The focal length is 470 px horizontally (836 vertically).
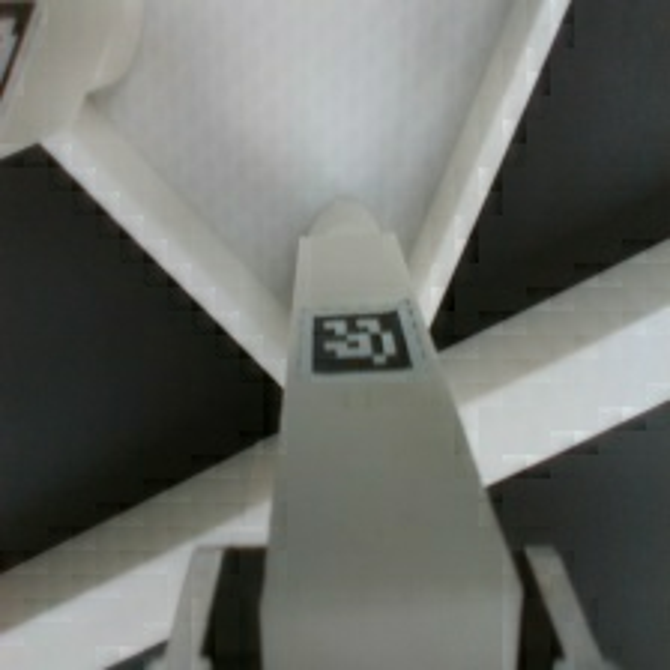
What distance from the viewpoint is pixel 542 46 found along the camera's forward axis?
0.155 meters

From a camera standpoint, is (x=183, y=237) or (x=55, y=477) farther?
(x=55, y=477)

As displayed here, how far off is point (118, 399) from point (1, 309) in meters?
0.048

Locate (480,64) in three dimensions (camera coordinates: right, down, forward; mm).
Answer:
(51, -54, 172)

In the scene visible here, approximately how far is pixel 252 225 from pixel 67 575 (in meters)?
0.110

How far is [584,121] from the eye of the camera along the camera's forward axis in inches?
7.07

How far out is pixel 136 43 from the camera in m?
0.167

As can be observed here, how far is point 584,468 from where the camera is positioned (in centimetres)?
20.7

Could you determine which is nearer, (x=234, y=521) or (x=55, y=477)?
(x=234, y=521)

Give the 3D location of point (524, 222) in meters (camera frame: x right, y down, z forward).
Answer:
(0.073, -0.024, 0.186)

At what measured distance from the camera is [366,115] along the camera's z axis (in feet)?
0.572

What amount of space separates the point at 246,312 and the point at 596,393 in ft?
0.410

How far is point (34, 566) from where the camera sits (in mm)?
203

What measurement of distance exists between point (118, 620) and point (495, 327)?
161 millimetres

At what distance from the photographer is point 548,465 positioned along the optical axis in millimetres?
206

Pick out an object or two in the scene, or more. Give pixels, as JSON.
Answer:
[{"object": "leg", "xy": [375, 480]}]

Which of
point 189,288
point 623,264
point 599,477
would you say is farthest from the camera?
point 599,477

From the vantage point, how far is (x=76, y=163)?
5.98 inches
